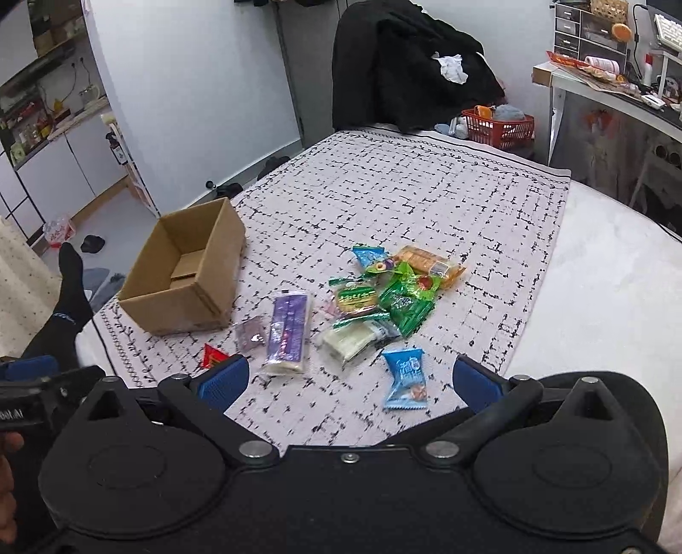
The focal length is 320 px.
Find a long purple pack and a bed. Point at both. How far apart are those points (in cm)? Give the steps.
Long purple pack: at (287, 330), depth ≈ 37.6 cm
Bed: at (618, 273), depth ≈ 37.9 cm
Gap across the image ≈ 51.4 cm
Depth gap = 37.9 - 37.6 = 0.3 cm
Straight-line distance = √(gap across the image² + depth gap²) = √(51.4² + 0.3²) = 51.4 cm
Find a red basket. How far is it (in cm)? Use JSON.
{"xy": [498, 128], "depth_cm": 62.9}
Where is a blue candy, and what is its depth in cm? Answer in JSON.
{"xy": [405, 378], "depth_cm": 31.2}
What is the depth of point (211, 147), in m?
1.430
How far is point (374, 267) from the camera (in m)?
0.409
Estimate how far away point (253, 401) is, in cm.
34.6
